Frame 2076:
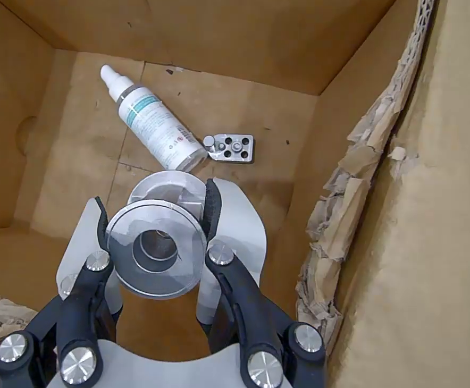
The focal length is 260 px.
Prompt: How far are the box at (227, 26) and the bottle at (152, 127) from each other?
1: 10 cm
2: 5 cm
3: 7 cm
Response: 1

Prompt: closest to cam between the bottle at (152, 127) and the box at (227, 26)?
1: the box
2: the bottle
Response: 1

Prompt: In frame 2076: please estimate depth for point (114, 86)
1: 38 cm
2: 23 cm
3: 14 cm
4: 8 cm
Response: 2

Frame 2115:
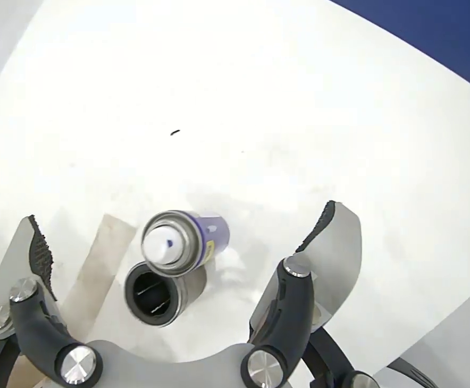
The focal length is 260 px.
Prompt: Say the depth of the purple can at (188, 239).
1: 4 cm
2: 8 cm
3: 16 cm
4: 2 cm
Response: 3

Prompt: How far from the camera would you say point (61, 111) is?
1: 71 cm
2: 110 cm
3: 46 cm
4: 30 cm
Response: 4

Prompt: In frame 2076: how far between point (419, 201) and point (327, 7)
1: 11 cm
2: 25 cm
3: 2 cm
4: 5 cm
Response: 1

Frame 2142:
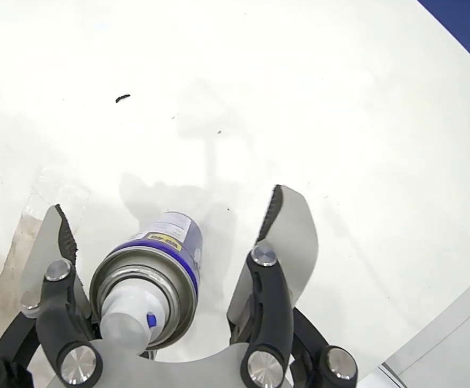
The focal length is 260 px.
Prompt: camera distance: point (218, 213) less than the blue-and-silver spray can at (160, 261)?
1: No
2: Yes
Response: 1

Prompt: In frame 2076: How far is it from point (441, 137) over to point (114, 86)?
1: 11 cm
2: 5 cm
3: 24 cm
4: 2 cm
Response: 3

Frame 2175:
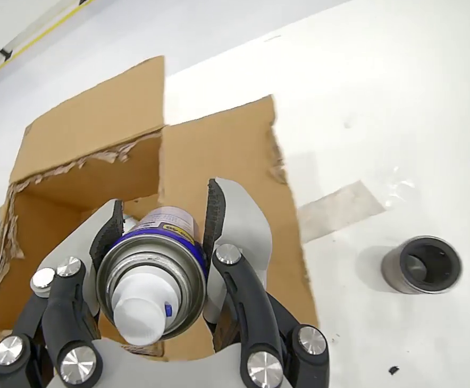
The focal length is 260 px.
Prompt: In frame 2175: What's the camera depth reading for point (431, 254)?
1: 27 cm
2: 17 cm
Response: 1

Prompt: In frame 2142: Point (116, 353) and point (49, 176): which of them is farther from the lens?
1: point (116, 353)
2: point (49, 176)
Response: 2

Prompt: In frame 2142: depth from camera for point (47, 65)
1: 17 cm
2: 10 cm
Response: 1

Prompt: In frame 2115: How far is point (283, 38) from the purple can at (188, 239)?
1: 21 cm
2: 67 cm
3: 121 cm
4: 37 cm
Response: 1

